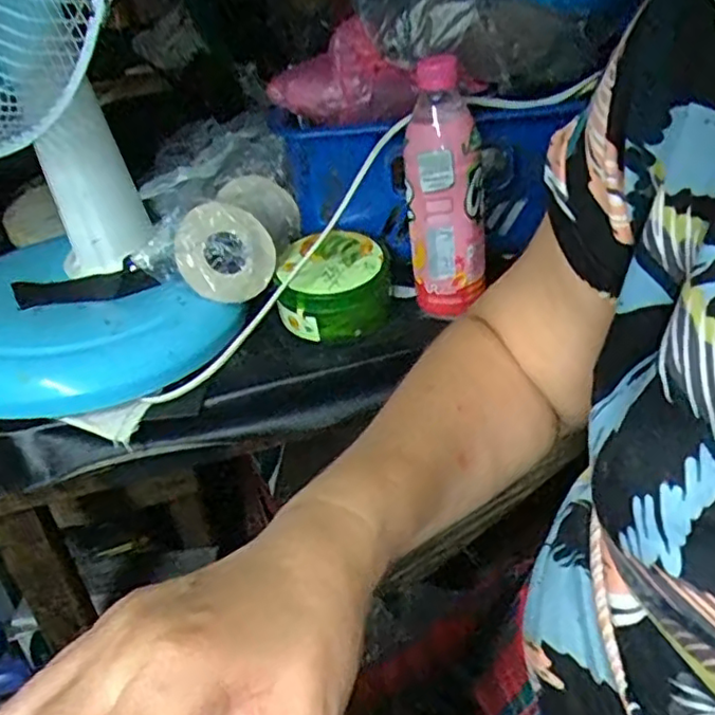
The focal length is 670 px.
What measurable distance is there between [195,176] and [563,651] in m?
0.50

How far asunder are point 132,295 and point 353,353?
0.20 metres

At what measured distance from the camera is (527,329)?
1.116 feet

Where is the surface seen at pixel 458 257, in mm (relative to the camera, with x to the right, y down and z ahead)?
(83, -82, 550)

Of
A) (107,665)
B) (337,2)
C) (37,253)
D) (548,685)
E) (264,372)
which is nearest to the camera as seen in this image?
(107,665)

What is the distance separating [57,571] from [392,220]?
0.47 meters

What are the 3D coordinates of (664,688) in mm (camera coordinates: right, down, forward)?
(112, 121, 243)

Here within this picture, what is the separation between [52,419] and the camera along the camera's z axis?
20.65 inches

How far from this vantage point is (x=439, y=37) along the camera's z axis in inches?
21.24

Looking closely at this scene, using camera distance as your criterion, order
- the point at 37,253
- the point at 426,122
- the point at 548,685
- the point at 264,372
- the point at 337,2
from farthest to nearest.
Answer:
1. the point at 337,2
2. the point at 37,253
3. the point at 264,372
4. the point at 426,122
5. the point at 548,685

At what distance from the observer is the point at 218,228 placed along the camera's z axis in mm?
559

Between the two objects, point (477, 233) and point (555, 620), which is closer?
point (555, 620)

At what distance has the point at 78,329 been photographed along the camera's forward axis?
21.42 inches

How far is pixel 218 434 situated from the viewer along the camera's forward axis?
1.815 ft

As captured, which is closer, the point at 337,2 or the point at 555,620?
the point at 555,620

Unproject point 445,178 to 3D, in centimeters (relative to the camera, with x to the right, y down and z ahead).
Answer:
(6.8, -13.8, 51.4)

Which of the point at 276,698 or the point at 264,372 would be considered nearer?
the point at 276,698

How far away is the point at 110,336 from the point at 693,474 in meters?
0.45

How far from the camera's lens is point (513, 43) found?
1.770 feet

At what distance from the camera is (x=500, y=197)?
1.957 feet

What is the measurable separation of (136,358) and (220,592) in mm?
356

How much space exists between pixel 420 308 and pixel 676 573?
0.40m

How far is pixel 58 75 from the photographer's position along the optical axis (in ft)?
1.39
